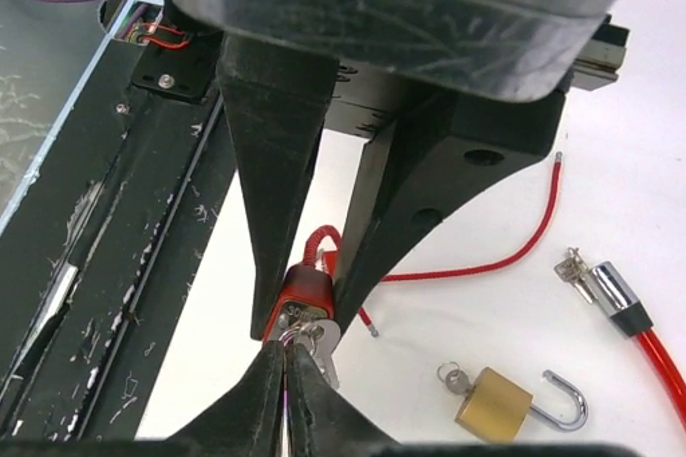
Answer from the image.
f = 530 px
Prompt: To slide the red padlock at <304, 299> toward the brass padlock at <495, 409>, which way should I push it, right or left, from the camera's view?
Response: Right

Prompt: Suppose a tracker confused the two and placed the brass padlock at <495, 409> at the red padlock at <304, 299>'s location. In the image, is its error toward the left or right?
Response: Left

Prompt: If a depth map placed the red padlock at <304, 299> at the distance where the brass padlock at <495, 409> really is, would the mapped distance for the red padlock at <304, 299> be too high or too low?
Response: Too high

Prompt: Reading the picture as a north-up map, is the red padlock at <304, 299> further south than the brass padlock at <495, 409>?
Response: No

